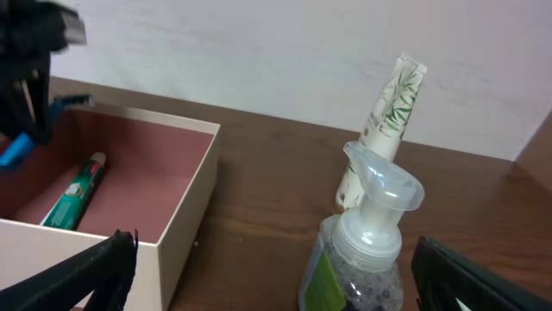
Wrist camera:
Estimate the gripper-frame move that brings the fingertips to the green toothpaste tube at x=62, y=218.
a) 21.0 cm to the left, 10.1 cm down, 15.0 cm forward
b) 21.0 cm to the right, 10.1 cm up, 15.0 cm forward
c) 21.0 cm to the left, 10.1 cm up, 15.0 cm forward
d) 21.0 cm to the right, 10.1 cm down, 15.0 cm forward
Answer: a
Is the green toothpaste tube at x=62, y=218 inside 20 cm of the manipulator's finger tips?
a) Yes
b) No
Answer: b
